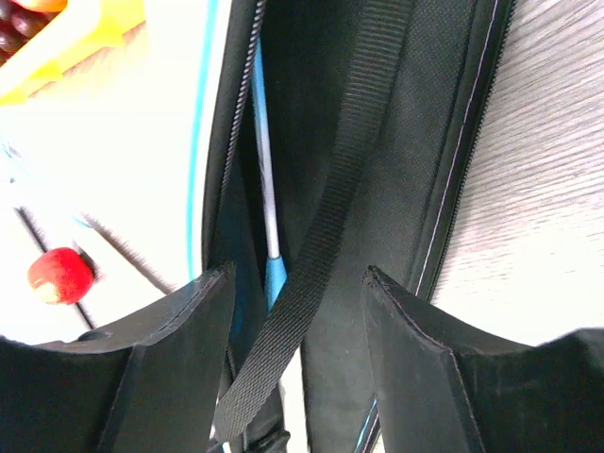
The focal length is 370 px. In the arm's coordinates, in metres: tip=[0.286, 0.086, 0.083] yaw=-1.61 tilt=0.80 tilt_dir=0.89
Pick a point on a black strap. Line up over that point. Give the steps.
Black strap: pixel (384, 18)
Where the gripper would land: (304, 266)
Gap right in the image: about 0.009 m
Gap up in the image: about 0.092 m
Image right, in the arm's axes = (cos(yaw), sin(yaw)) = (cos(-1.61), sin(-1.61)) = (-0.039, -0.999)
Image up, in the arm's axes = (-sin(yaw), cos(yaw)) = (0.999, -0.039)
Move = gap right * image right + gap up * image up = 0.009 * (-0.039, -0.999) + 0.092 * (0.999, -0.039) = (0.092, -0.013) m
New position = tip + move = (0.286, 0.086) + (0.092, -0.013) = (0.378, 0.073) m
Distance to move = sqrt(0.092^2 + (-0.013)^2) = 0.093 m
Already lined up (within 0.02 m)? 0.093 >= 0.02, so no
